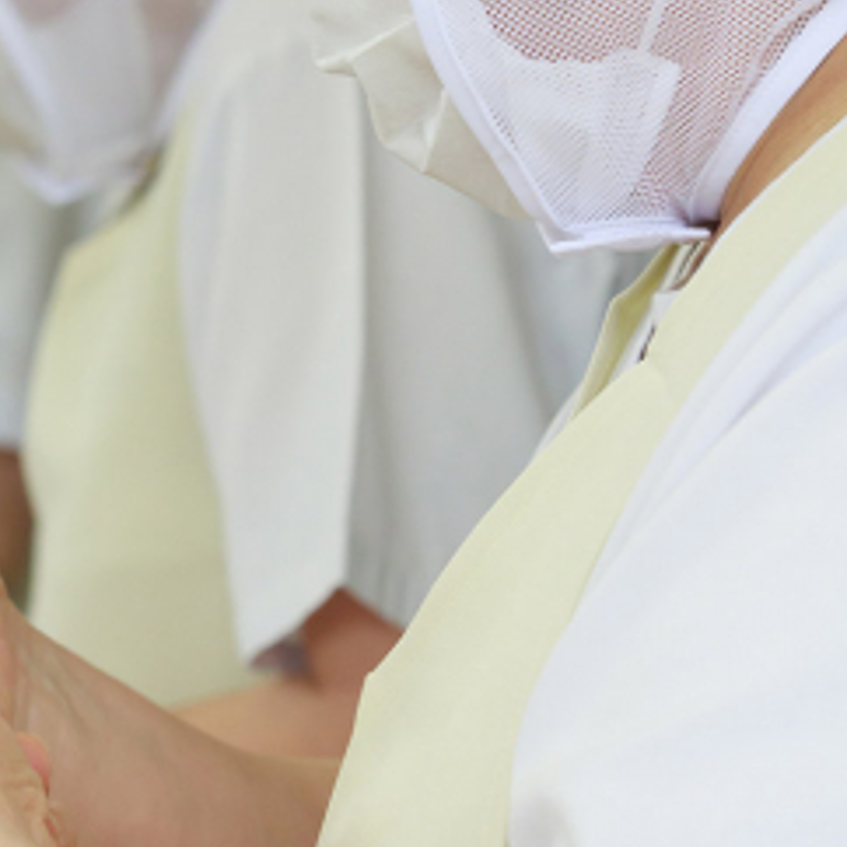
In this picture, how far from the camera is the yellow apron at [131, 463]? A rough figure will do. roughly 40 inches
